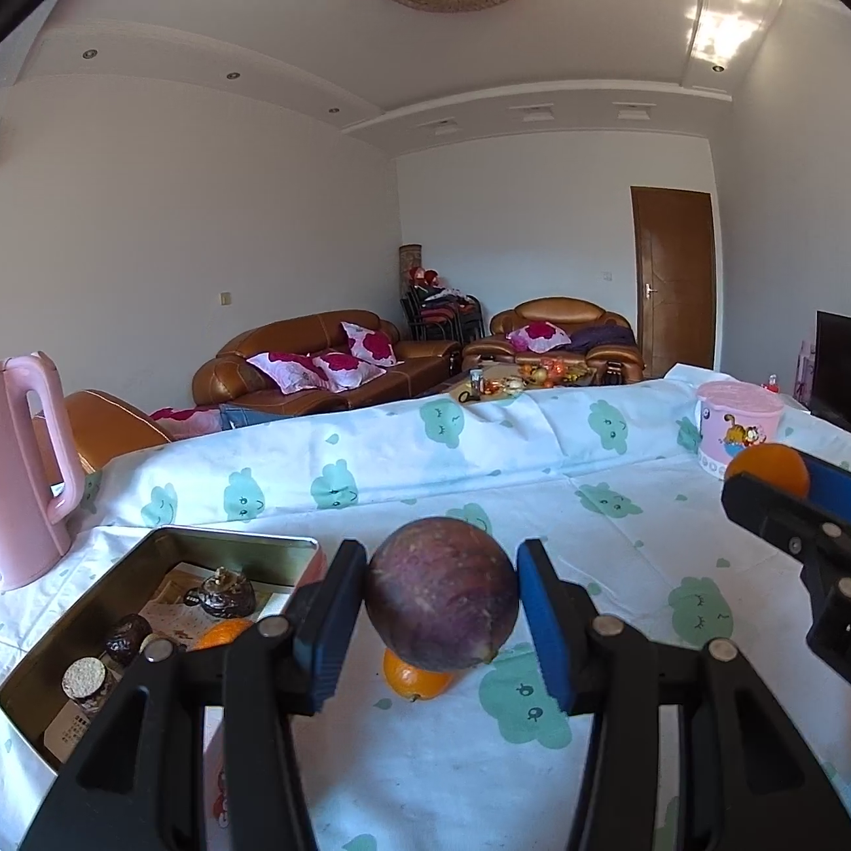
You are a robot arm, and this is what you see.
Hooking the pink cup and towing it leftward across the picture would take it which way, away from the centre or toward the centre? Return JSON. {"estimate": "toward the centre"}
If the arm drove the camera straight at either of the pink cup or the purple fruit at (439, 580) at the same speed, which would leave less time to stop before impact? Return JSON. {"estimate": "the purple fruit"}
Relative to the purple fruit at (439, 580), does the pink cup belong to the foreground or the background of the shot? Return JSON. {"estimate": "the background"}
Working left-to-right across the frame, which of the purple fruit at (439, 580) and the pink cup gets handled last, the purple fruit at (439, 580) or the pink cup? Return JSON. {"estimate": "the pink cup"}
